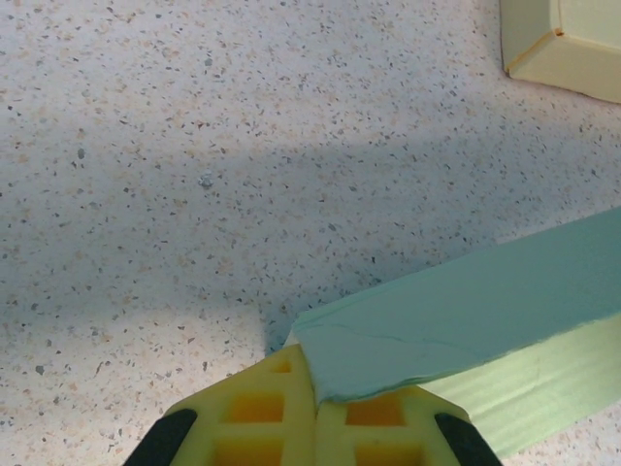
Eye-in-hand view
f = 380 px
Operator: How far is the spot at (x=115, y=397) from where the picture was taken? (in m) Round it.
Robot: 0.17
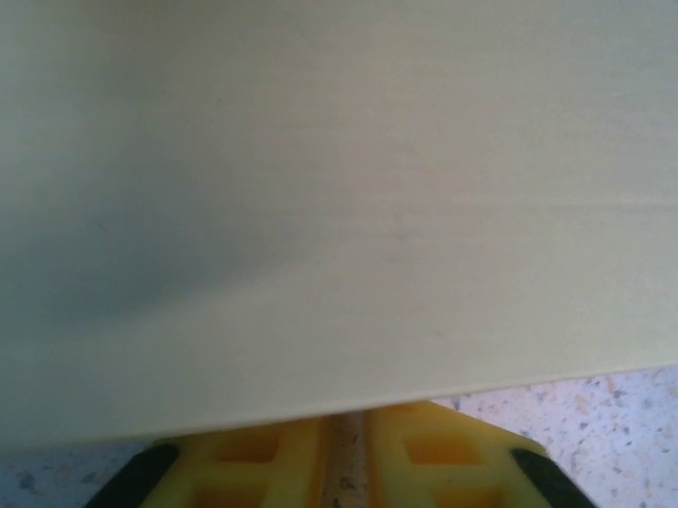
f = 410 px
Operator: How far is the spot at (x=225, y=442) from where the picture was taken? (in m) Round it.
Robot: 0.07
